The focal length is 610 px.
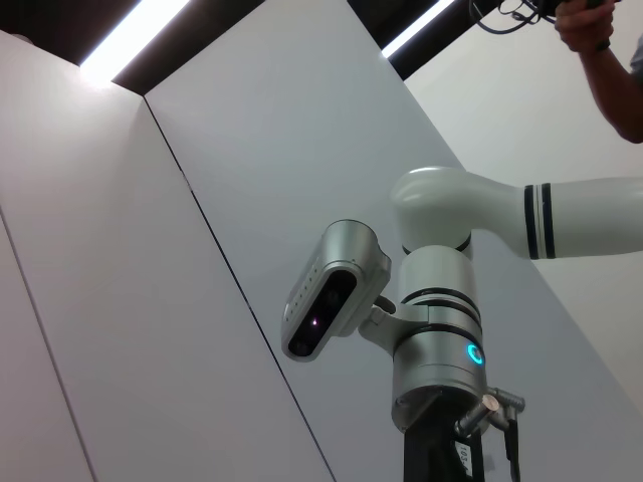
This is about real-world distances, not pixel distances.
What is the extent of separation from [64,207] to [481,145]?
2014 mm

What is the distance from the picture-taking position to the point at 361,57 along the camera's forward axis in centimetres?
100.9

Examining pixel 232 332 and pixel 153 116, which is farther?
pixel 153 116

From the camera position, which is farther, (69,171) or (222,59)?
(222,59)

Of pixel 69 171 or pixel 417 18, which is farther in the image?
pixel 417 18

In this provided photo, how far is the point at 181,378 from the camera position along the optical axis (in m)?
0.765

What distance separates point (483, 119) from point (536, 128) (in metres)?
0.214

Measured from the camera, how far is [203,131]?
1091 mm

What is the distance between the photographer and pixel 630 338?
2011 mm

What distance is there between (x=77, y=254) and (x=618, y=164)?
80.07 inches

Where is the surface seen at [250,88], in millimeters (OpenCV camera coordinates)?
(-111, -270, 1068)

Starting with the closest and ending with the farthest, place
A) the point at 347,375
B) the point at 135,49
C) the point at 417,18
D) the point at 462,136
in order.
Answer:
the point at 347,375 < the point at 462,136 < the point at 135,49 < the point at 417,18

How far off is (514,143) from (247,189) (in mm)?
1669

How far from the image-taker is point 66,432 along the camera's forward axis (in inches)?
22.83

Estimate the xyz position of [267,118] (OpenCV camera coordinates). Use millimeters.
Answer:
(-80, -214, 1050)

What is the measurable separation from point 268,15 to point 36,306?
2.200 ft

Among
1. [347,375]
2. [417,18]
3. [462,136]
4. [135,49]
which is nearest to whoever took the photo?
[347,375]

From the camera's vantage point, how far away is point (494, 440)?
83.2cm

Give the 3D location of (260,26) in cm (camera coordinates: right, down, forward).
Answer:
(-9.4, -38.0, 107.7)

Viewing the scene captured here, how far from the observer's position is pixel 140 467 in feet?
2.057

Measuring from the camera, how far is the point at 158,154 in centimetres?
106.4

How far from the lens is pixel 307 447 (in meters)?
0.902

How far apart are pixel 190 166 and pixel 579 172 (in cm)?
168.3
